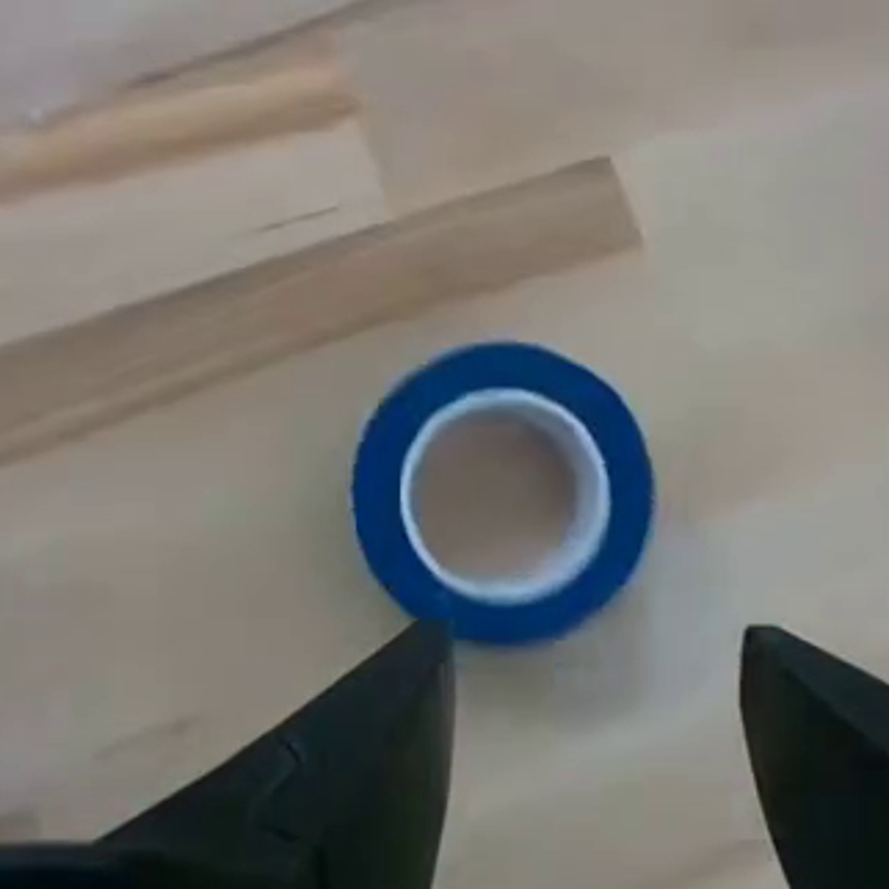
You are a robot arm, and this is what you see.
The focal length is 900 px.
Question: What's the image-vertical offset of the blue tape roll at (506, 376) from the gripper's line in the wrist camera (cm)?
Answer: 1.3cm up

Question: sideways offset the blue tape roll vs gripper
(Unit: cm)
Answer: 1.3cm to the left

Question: How far does the blue tape roll lie from the point of view of this shot (cm)?
Answer: Approx. 20.3cm

